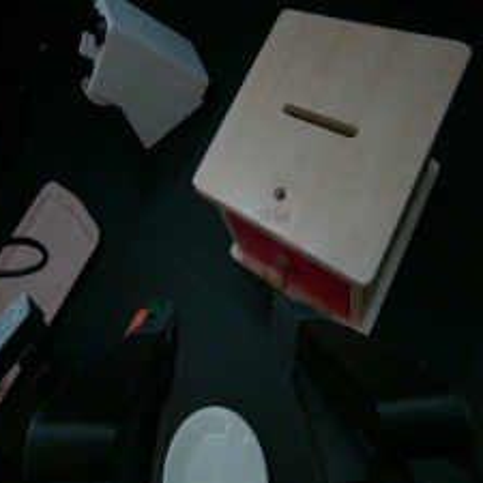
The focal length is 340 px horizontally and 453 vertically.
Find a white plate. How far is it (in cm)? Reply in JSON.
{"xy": [215, 475], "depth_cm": 30.6}
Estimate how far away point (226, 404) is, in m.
0.329
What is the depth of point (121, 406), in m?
0.080
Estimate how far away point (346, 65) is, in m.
0.248
